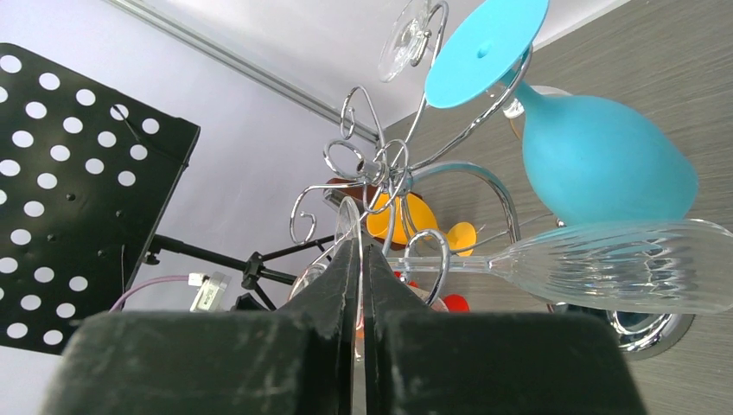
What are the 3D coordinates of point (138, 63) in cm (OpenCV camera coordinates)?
(-50.9, -32.2, 82.0)

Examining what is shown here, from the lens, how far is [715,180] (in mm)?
374

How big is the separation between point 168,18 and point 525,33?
36.18 inches

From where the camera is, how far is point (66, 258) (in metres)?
0.532

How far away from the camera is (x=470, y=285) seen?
59.1 cm

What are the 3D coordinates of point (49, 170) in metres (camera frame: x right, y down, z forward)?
(-0.439, -0.052, 0.509)

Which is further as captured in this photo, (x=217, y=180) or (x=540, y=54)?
(x=217, y=180)

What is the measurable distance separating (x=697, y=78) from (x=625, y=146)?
0.343 meters

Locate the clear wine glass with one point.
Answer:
(605, 264)

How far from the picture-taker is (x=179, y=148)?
0.559m

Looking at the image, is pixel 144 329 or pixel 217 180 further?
pixel 217 180

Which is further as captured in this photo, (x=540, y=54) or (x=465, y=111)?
(x=465, y=111)

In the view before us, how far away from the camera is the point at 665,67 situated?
458 mm

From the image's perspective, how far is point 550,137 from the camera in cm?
21.1

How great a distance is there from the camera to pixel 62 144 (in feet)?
1.671

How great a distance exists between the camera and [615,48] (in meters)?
0.527

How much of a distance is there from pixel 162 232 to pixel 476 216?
652 mm

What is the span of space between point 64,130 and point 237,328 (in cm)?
63.6
